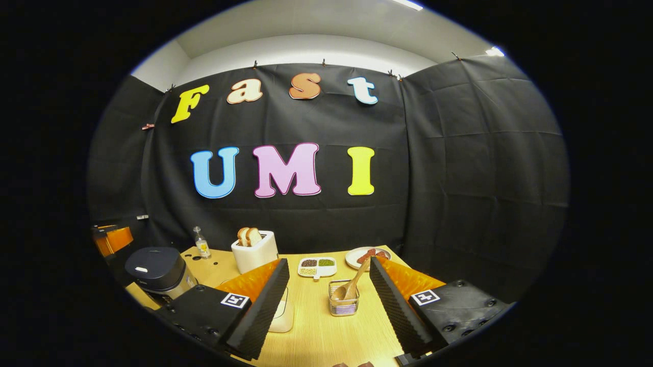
Prompt: What depth does the camera see pixel (312,96) at, in centimeters? A rough figure will do. Don't use digits.
Response: Eighty-seven centimetres

Prompt: In this picture, how far from the camera is pixel (411,198), in centimeters? A rough figure will do. Don't use digits.
Response: One hundred five centimetres

Prompt: What distance separates pixel (413,180) from the camera, in centimeters? A rough figure will do. Don't use digits.
Response: One hundred four centimetres

